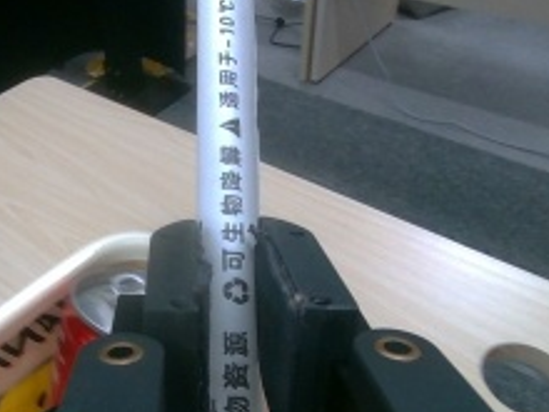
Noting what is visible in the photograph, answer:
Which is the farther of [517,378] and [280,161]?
[280,161]

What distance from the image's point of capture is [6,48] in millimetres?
1207

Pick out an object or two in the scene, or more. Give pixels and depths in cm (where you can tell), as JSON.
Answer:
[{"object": "can", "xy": [103, 298], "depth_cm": 18.0}, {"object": "straw", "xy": [225, 113]}]

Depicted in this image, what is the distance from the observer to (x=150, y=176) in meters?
0.462

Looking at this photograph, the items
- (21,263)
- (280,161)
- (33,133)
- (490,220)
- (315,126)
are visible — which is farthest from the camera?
(315,126)

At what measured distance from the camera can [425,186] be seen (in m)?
1.453

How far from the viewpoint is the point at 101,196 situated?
439 millimetres

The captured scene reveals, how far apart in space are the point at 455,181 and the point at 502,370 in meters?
1.169

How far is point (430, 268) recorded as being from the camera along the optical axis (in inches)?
15.76

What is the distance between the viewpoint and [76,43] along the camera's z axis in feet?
4.621

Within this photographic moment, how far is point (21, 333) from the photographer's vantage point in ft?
0.608

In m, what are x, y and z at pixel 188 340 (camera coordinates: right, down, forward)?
(-0.012, 0.018, 0.073)

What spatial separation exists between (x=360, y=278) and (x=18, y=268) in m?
0.247

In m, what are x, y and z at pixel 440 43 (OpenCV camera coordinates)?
(0.549, -0.551, 1.996)

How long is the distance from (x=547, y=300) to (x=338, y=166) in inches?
44.04

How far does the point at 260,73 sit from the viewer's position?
183.0cm

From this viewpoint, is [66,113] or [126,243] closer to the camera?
[126,243]

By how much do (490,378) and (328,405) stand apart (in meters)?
0.304
